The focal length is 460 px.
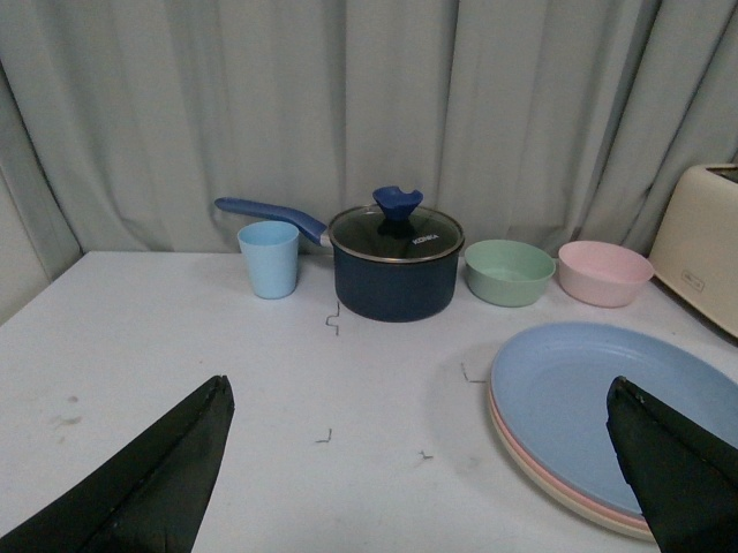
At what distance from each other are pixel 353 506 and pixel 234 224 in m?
0.45

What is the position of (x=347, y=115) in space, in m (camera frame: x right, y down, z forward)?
(-0.026, -0.210, 0.576)

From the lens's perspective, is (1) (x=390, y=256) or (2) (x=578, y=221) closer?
(1) (x=390, y=256)

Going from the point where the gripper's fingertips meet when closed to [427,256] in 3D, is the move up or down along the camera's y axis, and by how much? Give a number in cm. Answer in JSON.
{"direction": "up", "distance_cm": 5.2}

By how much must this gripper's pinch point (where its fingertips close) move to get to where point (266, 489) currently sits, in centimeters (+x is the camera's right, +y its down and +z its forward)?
(-9.0, 14.3, 26.3)

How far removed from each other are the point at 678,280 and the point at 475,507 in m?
0.47

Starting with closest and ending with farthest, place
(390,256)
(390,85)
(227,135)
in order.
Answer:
(390,256) < (390,85) < (227,135)

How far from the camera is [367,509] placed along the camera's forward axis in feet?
1.14

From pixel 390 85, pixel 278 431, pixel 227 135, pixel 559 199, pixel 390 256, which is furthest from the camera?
pixel 559 199

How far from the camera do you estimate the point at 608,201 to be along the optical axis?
0.64m

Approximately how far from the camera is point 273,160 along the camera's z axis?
61.1 cm

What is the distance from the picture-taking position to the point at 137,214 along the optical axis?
671 mm

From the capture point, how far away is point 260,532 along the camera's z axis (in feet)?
1.09

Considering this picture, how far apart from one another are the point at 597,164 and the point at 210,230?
55.5 centimetres

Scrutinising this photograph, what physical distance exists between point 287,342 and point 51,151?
409 mm

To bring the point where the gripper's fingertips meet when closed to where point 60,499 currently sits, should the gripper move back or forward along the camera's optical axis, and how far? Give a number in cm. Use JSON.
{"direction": "back", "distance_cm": 3.6}

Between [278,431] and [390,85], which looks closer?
[278,431]

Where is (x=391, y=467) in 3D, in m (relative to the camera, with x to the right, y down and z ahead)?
(0.019, 0.153, 0.383)

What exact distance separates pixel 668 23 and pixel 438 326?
43.1cm

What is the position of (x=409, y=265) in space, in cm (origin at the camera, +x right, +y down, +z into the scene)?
(4.6, -2.0, 51.0)

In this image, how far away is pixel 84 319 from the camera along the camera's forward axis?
56.5 centimetres

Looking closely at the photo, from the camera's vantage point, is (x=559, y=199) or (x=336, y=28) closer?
(x=336, y=28)

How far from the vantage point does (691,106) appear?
1.890 ft

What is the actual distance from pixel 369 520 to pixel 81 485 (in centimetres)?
31.3

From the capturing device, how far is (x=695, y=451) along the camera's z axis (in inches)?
2.99

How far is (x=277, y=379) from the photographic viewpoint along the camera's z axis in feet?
1.56

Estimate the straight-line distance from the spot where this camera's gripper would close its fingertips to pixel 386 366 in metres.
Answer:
0.40
